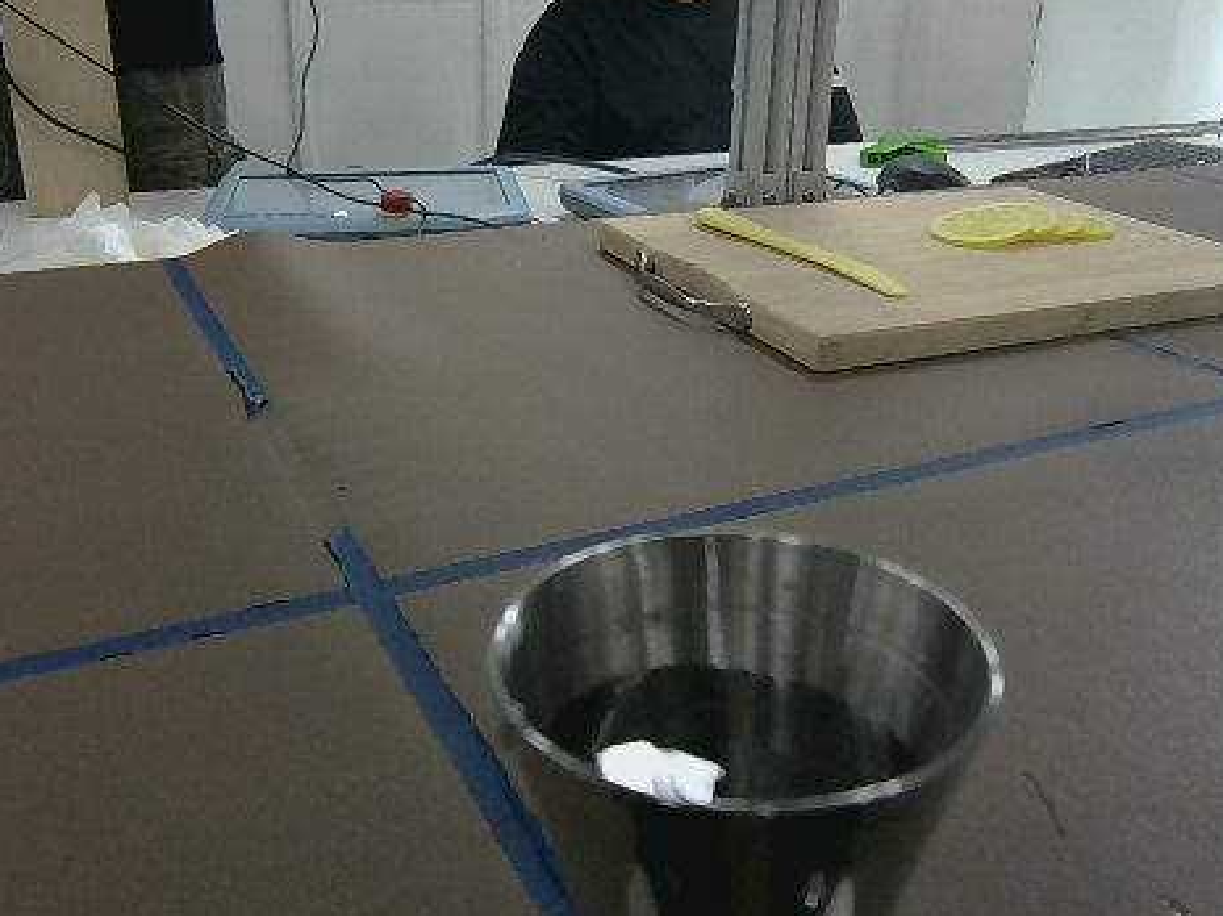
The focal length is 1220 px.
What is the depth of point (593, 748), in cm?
19.4
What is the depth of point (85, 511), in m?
0.403
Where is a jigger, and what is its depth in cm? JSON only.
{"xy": [798, 661], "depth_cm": 20.3}
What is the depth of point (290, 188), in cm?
121.3
